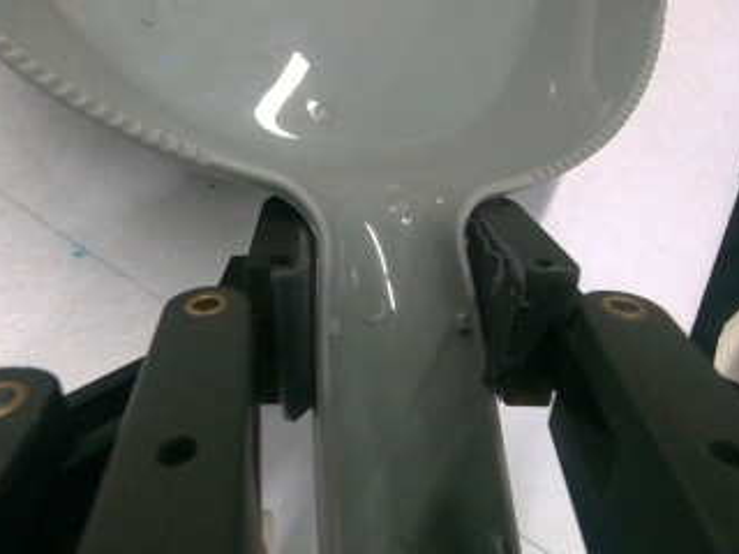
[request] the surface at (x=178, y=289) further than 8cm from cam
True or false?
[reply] true
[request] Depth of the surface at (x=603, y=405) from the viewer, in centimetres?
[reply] about 6.6cm
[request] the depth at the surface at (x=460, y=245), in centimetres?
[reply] about 9.3cm
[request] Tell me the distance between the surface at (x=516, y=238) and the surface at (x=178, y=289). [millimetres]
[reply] about 75mm
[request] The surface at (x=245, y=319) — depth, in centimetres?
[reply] about 7.1cm
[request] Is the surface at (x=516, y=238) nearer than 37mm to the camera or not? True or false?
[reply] false
